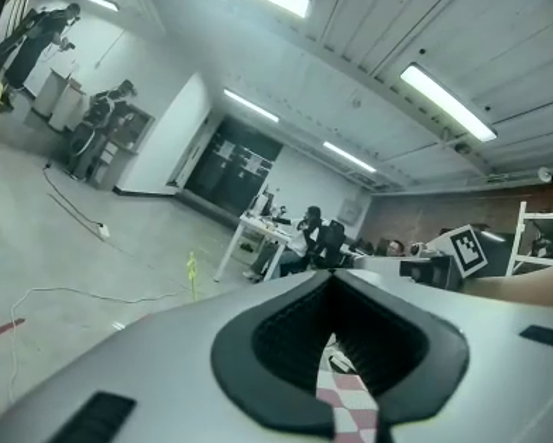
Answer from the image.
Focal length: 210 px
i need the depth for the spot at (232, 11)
The depth is 155.7cm.

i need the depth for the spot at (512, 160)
The depth is 168.5cm.

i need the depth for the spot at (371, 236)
The depth is 474.6cm.

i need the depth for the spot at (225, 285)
The depth is 236.3cm.

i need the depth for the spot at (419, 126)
The depth is 200.7cm.

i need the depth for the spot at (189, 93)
The depth is 317.3cm.

